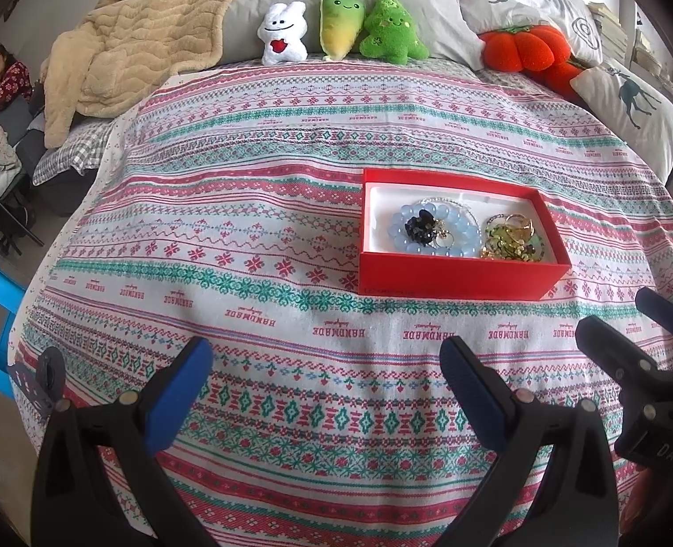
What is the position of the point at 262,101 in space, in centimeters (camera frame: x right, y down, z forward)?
(-12.3, -29.0, 38.3)

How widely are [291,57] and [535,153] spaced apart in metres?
0.557

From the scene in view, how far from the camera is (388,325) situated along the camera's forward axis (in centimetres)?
20.5

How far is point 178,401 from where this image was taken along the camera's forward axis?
72mm

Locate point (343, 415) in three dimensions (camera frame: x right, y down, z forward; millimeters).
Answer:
(6, 100, 173)

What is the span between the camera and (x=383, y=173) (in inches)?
8.91

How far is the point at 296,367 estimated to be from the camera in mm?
188

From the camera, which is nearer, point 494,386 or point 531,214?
point 494,386

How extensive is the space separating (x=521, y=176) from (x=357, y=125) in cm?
24.1

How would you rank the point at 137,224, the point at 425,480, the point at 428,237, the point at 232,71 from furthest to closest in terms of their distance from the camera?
the point at 232,71
the point at 137,224
the point at 428,237
the point at 425,480

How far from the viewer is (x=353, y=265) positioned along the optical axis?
9.61 inches

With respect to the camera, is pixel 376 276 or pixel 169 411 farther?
pixel 376 276

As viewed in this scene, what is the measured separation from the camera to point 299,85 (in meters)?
0.383

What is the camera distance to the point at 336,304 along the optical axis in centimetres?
21.7

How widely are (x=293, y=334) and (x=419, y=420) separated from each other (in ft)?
0.380

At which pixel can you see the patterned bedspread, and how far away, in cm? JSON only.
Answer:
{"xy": [257, 197], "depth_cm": 26.7}

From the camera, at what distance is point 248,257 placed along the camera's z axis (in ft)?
0.779

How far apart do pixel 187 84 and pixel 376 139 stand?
18.89 inches
